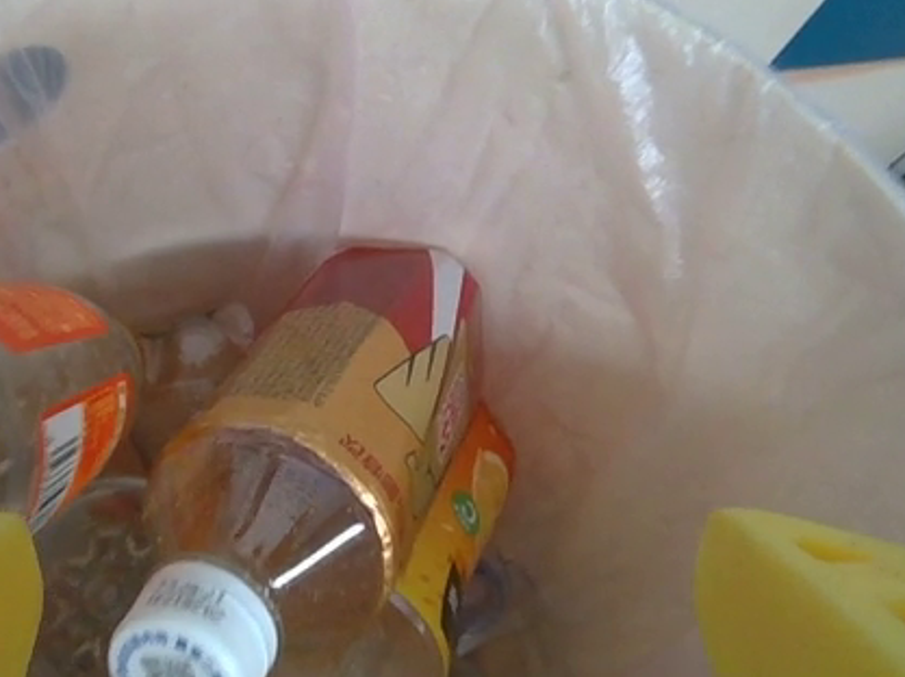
**Question:** Compared with the spot now at the image centre, does the bin seen at (131, 74) slip out of the picture later or earlier when the camera turns right?
**Answer:** earlier

**Question:** Is the strip of image to the left of the orange label seen at (27, 320) narrower than the strip to its right?
**Answer:** yes

**Question:** In a selfie-style mirrored version of this photo, is the bin seen at (131, 74) on the right side?
**Answer:** yes

